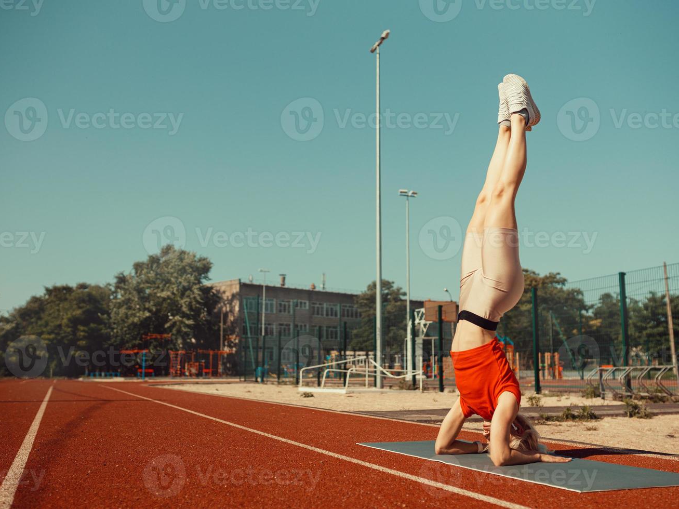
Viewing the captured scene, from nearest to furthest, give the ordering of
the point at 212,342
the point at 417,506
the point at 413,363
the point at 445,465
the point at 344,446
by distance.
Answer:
the point at 417,506 < the point at 445,465 < the point at 344,446 < the point at 413,363 < the point at 212,342

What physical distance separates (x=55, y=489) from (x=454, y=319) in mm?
19850

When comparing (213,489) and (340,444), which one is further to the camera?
(340,444)

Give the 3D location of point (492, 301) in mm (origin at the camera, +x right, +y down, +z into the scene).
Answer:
(1226, 378, 4792)

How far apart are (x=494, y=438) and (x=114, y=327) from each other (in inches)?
2219

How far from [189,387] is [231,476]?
22.7 metres

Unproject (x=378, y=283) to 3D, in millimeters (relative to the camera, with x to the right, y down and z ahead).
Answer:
(1344, 984, 20300)

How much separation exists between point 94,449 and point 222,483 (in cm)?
244

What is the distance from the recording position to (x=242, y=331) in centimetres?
6245

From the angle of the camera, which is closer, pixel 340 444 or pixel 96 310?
pixel 340 444

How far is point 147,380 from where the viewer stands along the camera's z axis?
36.6 meters

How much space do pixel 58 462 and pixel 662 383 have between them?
48.8ft

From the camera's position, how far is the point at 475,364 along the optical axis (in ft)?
15.6

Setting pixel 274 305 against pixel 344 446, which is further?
pixel 274 305

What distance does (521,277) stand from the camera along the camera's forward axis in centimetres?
485

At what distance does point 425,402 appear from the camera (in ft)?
48.1

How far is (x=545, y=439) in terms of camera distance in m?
7.03

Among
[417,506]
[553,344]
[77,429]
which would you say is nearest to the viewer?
[417,506]

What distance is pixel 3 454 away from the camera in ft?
17.9

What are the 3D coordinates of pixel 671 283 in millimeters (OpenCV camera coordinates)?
(7592, 660, 13634)

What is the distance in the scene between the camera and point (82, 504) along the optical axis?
347cm

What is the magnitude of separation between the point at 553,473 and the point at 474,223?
6.82ft

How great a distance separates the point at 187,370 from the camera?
50.8 meters
